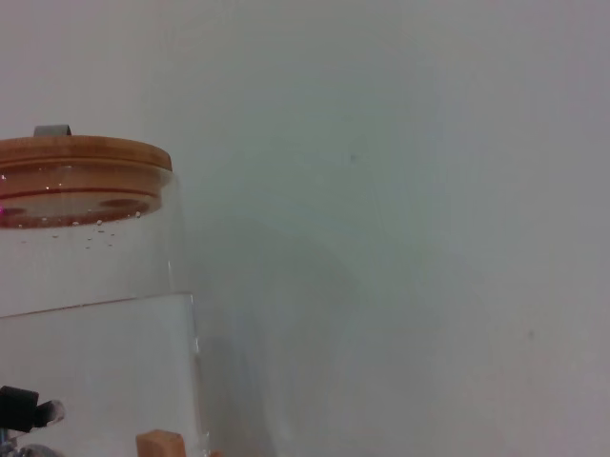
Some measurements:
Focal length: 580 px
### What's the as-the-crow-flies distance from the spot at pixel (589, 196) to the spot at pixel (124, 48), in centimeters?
About 46.4 cm

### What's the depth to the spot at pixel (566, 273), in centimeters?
About 39.6 cm

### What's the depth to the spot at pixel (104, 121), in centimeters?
About 60.9 cm

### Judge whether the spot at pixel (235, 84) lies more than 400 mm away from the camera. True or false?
True

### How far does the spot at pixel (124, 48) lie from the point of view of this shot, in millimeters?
About 600 mm

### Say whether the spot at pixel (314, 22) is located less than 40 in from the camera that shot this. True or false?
True

